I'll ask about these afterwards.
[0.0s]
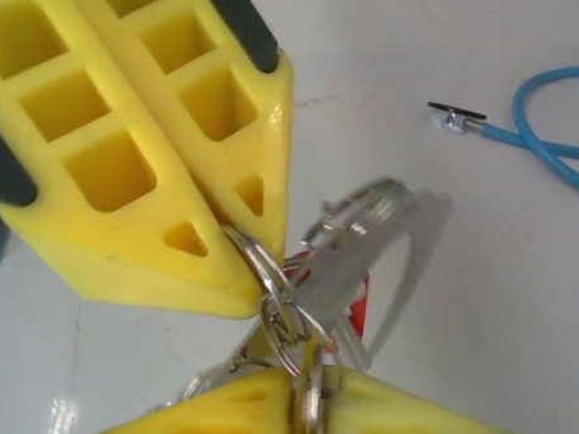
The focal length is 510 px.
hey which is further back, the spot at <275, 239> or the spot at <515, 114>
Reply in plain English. The spot at <515, 114> is more distant.
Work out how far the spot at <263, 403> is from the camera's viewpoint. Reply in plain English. Its depth is about 7.5 cm.
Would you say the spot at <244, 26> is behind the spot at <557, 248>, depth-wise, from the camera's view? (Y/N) N
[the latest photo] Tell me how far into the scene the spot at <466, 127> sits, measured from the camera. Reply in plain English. Close to 38.9 cm.
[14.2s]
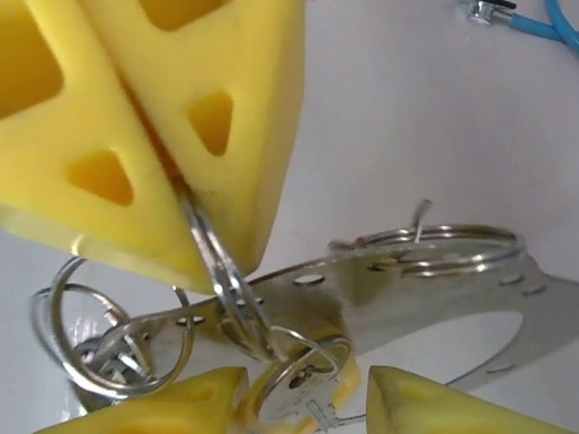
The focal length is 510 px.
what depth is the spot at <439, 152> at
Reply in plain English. Its depth is about 30.0 cm.
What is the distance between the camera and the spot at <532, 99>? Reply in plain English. I'd estimate 32.1 cm.
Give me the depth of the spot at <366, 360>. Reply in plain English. Somewhere near 23.4 cm.
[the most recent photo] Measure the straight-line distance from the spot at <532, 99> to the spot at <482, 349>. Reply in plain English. About 17.6 cm.
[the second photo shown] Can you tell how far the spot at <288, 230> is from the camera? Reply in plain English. That's 27.3 cm.
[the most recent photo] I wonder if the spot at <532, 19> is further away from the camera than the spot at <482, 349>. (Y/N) Y
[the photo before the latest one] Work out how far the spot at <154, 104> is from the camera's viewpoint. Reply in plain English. About 7.9 cm.
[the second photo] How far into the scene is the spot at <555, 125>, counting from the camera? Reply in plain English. Depth: 30.9 cm.
